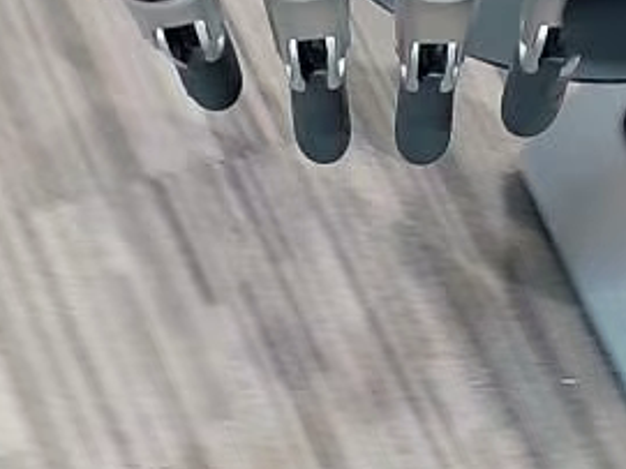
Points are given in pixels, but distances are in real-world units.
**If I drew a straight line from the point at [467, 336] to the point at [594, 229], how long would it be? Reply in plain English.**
The distance of the point at [467, 336] from the point at [594, 229] is about 14.3 centimetres.

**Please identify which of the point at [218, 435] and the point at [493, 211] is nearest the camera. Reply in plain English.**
Checking the point at [218, 435] against the point at [493, 211], the one with less depth is the point at [218, 435].

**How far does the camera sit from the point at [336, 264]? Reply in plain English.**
The estimated depth of the point at [336, 264] from the camera is 62.9 centimetres.

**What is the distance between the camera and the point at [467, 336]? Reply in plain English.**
The camera's distance to the point at [467, 336] comes out to 62.7 centimetres.

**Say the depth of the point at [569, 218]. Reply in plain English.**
Looking through the camera, the point at [569, 218] is about 63.1 centimetres away.

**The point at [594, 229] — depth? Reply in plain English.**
The point at [594, 229] is at a depth of 60.5 centimetres.

